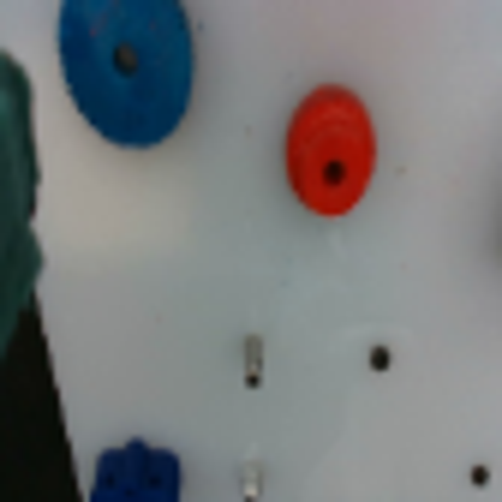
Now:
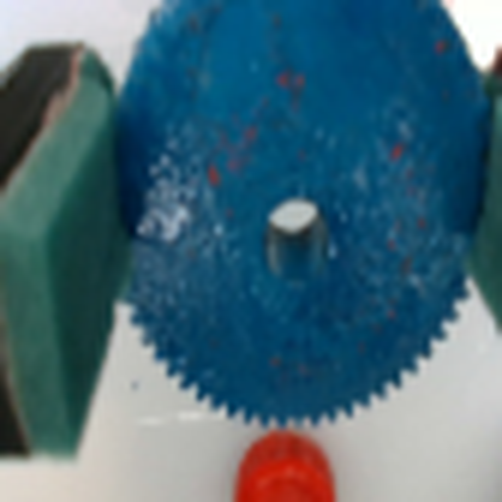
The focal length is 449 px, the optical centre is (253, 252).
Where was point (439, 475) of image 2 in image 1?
out of view
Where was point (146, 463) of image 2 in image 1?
out of view
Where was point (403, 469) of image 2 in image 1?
out of view
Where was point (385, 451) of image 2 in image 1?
out of view
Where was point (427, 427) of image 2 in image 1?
out of view
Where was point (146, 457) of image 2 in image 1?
out of view
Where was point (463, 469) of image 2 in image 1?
out of view
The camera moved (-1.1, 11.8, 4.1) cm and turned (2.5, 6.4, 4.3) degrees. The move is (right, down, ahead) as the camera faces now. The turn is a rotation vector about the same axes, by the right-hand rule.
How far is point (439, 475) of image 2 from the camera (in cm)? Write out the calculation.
Match in image 1: out of view, so can't triangulate
Estimated depth ≈ 36.6 cm
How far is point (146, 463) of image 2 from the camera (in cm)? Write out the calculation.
Match in image 1: out of view, so can't triangulate
Estimated depth ≈ 34.7 cm
